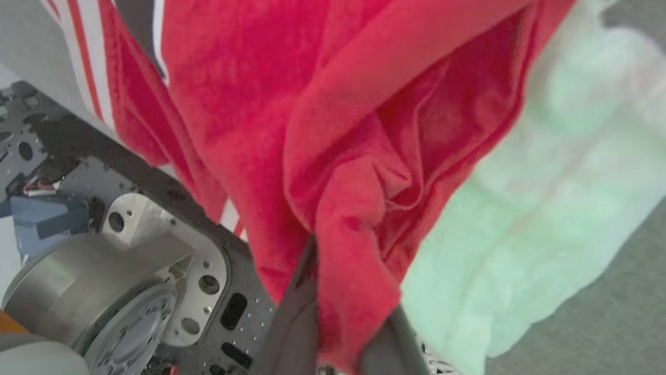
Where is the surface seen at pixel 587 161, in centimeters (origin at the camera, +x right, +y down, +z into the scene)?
(8.4, -0.9, 11.4)

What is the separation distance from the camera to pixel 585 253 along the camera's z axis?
0.12 meters

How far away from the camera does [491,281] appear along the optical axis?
134 mm

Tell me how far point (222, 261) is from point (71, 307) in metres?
0.12

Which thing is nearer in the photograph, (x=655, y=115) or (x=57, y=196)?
(x=655, y=115)

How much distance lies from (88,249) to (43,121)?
207 millimetres

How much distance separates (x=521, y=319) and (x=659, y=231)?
55 millimetres

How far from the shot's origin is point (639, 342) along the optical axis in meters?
0.12

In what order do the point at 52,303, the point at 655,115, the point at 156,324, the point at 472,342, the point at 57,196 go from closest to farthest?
1. the point at 655,115
2. the point at 472,342
3. the point at 52,303
4. the point at 156,324
5. the point at 57,196

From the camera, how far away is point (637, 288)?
11.8cm

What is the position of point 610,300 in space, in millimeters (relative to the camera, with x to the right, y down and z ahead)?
(101, 41, 122)

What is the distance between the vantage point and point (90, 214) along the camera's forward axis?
399mm

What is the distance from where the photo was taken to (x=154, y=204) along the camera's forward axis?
35.6cm

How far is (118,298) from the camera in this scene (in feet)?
0.84

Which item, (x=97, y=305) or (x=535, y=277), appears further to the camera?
(x=97, y=305)

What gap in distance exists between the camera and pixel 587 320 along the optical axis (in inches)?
4.97

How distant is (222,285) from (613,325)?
0.31 metres

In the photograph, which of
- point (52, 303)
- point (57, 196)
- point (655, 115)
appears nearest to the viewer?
point (655, 115)

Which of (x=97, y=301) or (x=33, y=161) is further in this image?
(x=33, y=161)

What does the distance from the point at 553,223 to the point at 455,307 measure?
0.166 ft

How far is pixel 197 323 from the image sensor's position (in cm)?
35.8

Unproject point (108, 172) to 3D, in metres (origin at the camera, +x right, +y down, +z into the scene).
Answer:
(-0.249, -0.017, 0.382)
